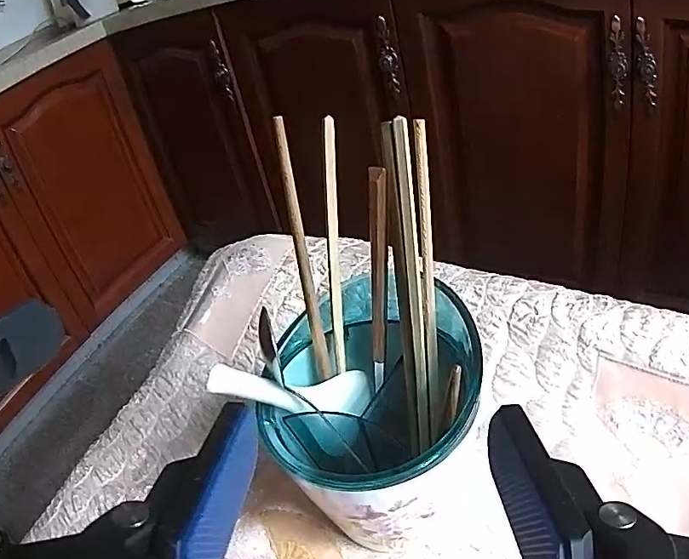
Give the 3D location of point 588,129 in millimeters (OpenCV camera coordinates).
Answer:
(400, -247, 771)

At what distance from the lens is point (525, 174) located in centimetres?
88.9

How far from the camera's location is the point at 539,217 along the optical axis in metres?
0.93

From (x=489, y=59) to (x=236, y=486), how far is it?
83.0 cm

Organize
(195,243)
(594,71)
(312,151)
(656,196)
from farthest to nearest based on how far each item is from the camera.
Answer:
1. (195,243)
2. (312,151)
3. (656,196)
4. (594,71)

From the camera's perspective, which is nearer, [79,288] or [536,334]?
[536,334]

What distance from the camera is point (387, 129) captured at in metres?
0.27

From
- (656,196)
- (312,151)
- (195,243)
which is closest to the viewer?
(656,196)

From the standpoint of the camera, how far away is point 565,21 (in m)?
0.68

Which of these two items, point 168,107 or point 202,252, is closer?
point 168,107

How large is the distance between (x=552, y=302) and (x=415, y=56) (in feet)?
2.05

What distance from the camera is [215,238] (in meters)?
1.48

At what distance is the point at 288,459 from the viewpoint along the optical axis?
246mm

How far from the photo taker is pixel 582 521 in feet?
0.25

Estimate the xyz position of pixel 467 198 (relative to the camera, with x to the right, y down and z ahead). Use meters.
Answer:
(0.237, -0.156, 0.983)

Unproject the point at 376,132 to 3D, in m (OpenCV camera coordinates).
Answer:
(0.061, -0.285, 0.987)

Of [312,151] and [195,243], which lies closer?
[312,151]

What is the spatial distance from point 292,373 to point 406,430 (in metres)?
0.08

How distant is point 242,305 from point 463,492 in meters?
0.25

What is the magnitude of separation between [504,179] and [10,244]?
1082 millimetres

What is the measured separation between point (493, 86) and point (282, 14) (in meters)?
0.42

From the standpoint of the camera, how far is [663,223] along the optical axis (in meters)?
0.79

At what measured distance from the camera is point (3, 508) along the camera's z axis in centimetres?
98.6
